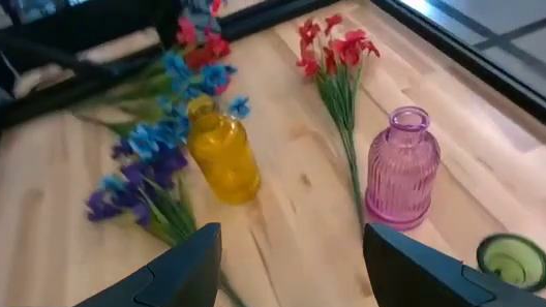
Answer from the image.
Prompt: If the two were slid sideways, each keeping its distance from the camera, until they overlapped in the picture, which of the green vase seen at 514,262 or the yellow vase seen at 221,155 would be on top? Return JSON.
Response: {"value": "the green vase"}

Prompt: If the photo were a map with north at the top, would the yellow vase seen at 221,155 be south of the green vase seen at 514,262? Return JSON.
Response: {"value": "no"}

Prompt: Counting objects from the left edge of the photo, would the yellow vase seen at 221,155 be counted before the pink vase seen at 402,170? Return JSON.
Response: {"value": "yes"}

Prompt: Which of the pink vase seen at 402,170 or the green vase seen at 514,262 would a wiper moving downward from the image's top border reach sooner? Return JSON.
Response: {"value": "the pink vase"}

Prompt: If we cropped this photo down to only its right half, would the pink vase seen at 402,170 still be in it? Return JSON.
Response: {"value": "yes"}

Prompt: In a mirrored, selfie-style preview of this shot, which way from the green vase seen at 514,262 is the yellow vase seen at 221,155: right or left? Return JSON.
Response: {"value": "right"}

